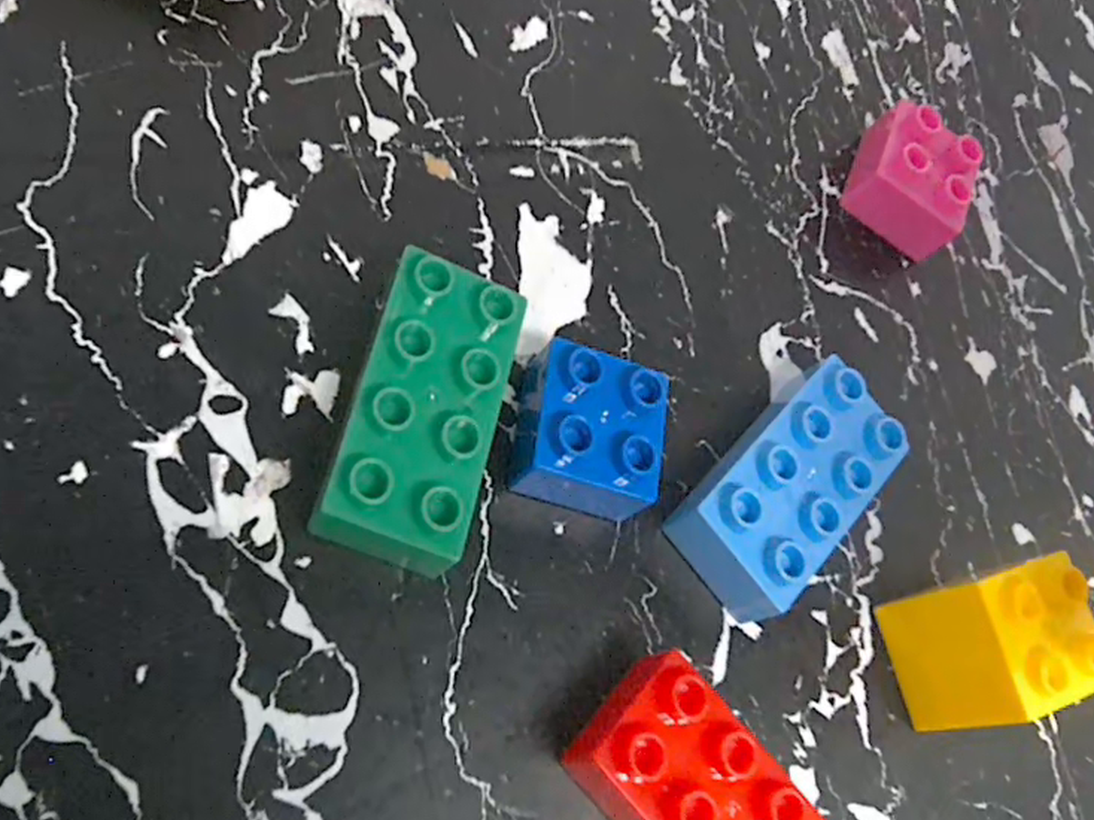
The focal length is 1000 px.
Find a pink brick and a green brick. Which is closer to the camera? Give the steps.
Pink brick: at (912, 184), depth ≈ 29.3 cm
Green brick: at (395, 507), depth ≈ 21.0 cm
Depths: 21.0 < 29.3
Closer: green brick
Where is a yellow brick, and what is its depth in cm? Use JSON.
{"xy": [1002, 650], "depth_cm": 23.3}
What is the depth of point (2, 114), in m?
0.224
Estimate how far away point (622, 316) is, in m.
0.268
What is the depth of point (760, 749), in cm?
22.3
